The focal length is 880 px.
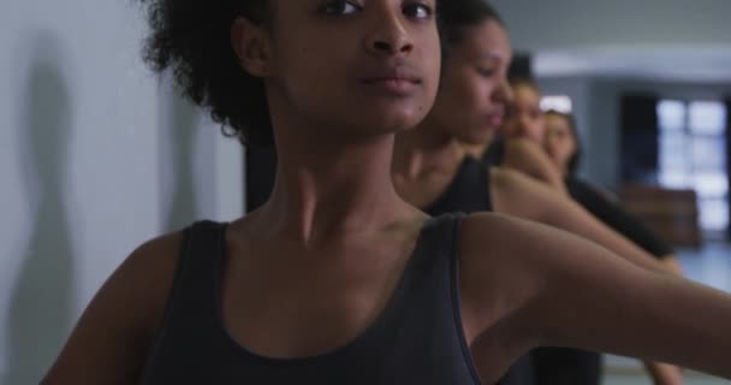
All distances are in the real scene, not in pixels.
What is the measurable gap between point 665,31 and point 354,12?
3861 millimetres

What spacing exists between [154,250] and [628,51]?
13.2 ft

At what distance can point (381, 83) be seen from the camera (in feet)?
1.94

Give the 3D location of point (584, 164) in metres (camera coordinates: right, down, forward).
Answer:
(2.17, -0.28, 8.70)

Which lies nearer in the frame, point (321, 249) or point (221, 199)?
point (321, 249)

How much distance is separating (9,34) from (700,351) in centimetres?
53

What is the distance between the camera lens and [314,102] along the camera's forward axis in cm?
61

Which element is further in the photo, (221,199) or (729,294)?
(221,199)

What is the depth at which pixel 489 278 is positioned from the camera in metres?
0.61

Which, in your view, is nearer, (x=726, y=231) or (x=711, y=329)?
(x=711, y=329)

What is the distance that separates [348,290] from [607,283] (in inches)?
6.9

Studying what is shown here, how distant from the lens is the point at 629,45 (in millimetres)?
4199

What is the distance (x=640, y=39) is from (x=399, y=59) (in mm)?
3878

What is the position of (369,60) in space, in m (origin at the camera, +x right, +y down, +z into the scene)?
(0.00, -0.09, 0.59)

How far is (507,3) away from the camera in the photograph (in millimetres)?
4223

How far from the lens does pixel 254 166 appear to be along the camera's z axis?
1.39 m

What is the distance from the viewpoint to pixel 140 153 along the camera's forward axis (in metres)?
0.91

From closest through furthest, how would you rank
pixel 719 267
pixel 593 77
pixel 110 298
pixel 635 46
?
pixel 110 298 → pixel 635 46 → pixel 719 267 → pixel 593 77

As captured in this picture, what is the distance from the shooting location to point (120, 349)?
25.8 inches

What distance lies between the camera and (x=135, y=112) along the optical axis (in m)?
0.89

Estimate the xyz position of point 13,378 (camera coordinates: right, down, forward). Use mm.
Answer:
(-271, 143, 678)

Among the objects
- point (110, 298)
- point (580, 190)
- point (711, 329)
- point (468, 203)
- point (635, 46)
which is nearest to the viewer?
point (711, 329)

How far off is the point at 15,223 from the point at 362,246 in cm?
26
